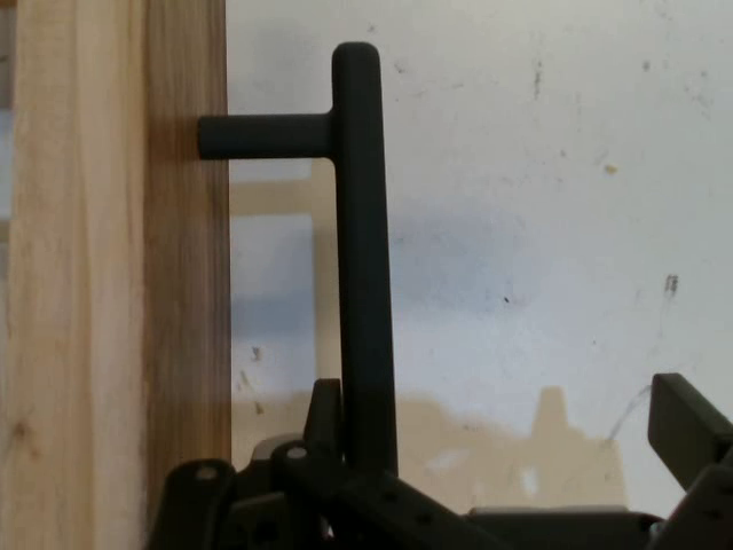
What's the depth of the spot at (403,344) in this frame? It's about 26.6 cm away.
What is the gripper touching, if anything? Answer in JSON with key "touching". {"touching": "black handle"}
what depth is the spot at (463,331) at It's 26.7 cm away.
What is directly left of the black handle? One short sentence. A piece of light brown wood is directly left of the black handle.
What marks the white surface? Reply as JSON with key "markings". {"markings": "dark scuffs and small specks"}
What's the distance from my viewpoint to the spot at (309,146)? 19.2 cm.
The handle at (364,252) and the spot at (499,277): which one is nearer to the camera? The handle at (364,252) sits closer.
